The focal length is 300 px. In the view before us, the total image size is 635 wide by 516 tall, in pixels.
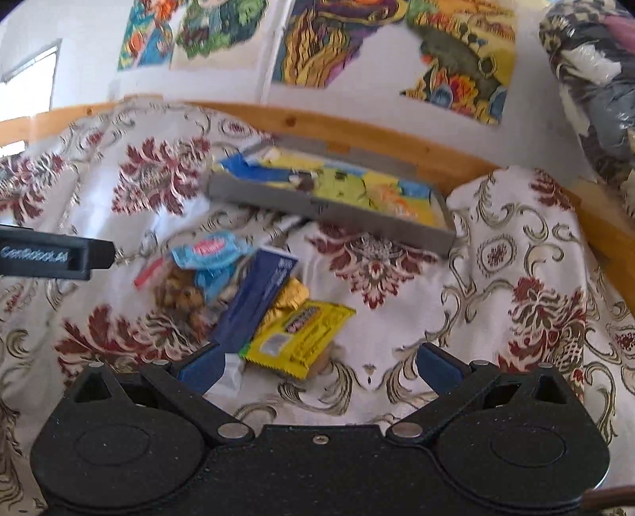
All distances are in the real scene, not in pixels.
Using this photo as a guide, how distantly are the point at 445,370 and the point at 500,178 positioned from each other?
46.2 centimetres

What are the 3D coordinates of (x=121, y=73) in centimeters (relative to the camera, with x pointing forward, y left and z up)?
(59.3, 61.1, 61.2)

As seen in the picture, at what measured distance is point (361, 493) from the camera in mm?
37

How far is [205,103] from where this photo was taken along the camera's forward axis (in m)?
0.558

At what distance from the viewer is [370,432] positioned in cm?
5.5

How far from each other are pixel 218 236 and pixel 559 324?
0.381m

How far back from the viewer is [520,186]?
382 mm

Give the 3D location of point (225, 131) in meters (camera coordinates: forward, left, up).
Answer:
(0.469, 0.172, 0.254)

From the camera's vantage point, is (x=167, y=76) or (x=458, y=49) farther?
(x=167, y=76)

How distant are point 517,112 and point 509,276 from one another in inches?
18.92

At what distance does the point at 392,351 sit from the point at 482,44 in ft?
2.200

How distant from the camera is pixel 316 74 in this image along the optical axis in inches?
21.71

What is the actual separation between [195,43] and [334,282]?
720 millimetres

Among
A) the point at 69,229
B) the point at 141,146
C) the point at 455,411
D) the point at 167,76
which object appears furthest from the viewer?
the point at 167,76

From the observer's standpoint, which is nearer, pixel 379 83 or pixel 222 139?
pixel 222 139

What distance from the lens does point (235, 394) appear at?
19.2 centimetres

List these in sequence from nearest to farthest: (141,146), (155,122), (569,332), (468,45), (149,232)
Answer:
(569,332) → (149,232) → (141,146) → (155,122) → (468,45)

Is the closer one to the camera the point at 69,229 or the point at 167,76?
the point at 69,229

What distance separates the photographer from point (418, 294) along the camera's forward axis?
1.025 ft

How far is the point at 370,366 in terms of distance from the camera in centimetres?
25.9

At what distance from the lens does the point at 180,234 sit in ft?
1.197

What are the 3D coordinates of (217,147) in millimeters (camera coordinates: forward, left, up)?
(446, 175, 212)

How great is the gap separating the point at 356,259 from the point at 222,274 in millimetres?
151
